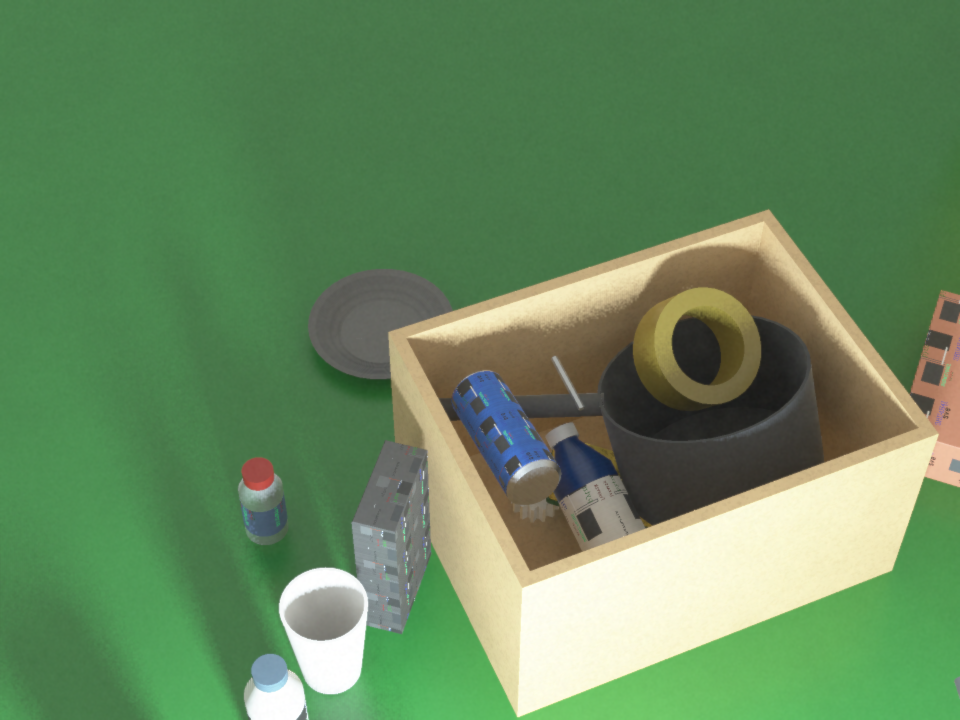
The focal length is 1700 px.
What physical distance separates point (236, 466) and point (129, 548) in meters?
0.139

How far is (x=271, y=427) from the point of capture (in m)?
1.772

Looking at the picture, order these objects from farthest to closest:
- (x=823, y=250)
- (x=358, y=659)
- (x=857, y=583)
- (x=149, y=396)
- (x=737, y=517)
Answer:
(x=823, y=250) → (x=149, y=396) → (x=857, y=583) → (x=358, y=659) → (x=737, y=517)

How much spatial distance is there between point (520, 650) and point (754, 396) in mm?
397

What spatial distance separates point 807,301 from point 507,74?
25.57 inches

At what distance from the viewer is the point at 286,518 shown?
1.675m

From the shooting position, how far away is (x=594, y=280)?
161.5cm

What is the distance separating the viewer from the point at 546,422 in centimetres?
175.6

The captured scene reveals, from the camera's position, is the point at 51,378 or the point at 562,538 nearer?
the point at 562,538

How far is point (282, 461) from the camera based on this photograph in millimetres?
1744

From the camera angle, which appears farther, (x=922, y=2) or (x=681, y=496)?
(x=922, y=2)

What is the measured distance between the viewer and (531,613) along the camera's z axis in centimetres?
142.7

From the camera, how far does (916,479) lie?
1.538 m

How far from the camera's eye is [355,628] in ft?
4.891

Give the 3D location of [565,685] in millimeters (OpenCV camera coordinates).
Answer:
(78, 297, 1552)

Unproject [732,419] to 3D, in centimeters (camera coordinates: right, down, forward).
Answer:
(25.2, 6.0, 170.3)

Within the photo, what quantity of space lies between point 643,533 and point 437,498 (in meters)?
0.243
